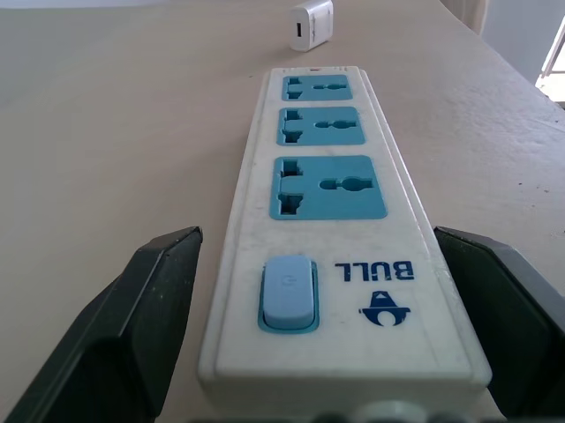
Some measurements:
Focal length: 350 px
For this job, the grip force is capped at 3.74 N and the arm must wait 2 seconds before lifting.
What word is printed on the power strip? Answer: The word BULL is printed on it in dark blue letters.
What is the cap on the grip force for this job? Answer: The grip force is capped at 3.74 N.
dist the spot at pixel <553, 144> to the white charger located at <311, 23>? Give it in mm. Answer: 191 mm
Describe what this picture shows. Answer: A white BULL power strip with blue-green sockets and a blue switch lies on a plain surface between two black gripper fingers, with a small white charger behind it.
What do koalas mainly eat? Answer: Eucalyptus leaves
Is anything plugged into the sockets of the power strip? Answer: No, all of the visible sockets are empty.
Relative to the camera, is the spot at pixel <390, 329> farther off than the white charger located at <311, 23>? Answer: No
